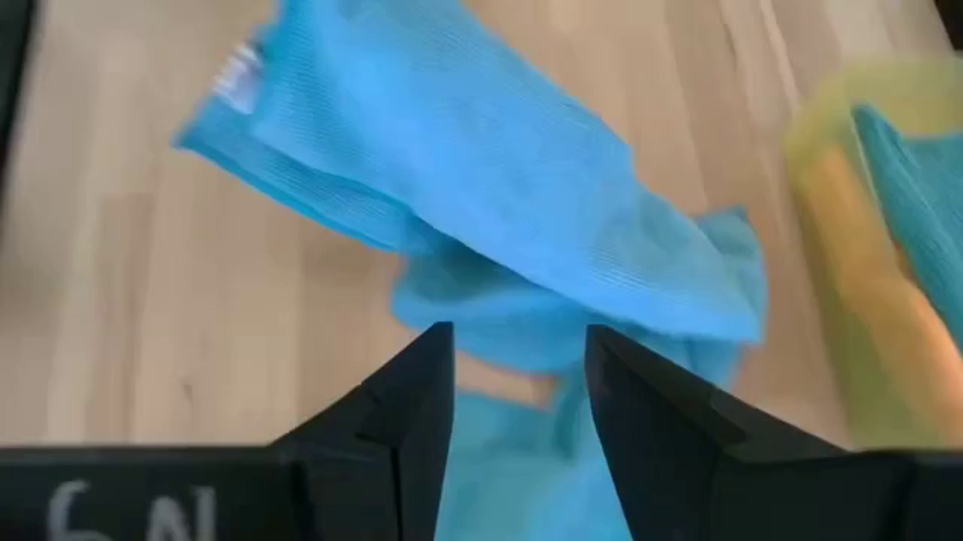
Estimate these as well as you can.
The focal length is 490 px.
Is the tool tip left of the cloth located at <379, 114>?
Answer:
no
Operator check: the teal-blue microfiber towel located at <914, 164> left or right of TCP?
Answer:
right
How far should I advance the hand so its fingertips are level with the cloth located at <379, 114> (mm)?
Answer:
91 millimetres
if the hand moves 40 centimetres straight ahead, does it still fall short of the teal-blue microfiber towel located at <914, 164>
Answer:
no
